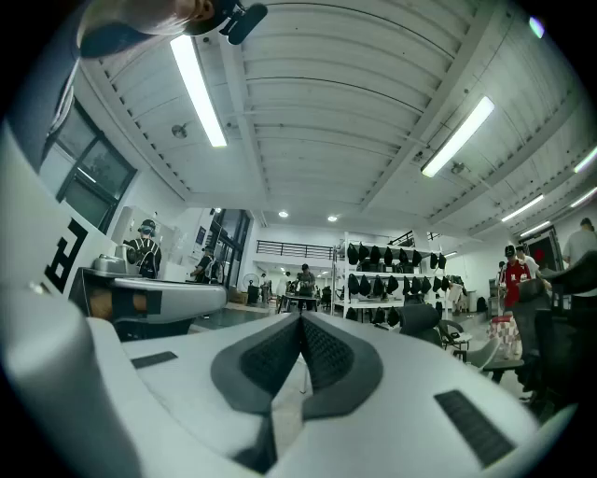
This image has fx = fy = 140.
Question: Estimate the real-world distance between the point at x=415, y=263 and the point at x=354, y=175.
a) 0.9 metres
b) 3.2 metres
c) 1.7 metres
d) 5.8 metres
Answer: c

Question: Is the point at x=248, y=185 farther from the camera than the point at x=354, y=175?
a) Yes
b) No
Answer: a

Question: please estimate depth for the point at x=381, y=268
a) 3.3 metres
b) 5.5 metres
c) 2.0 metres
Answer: c

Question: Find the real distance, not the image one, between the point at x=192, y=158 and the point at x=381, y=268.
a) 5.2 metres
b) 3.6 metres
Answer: b

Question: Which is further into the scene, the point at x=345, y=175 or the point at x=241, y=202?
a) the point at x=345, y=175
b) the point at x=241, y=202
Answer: b

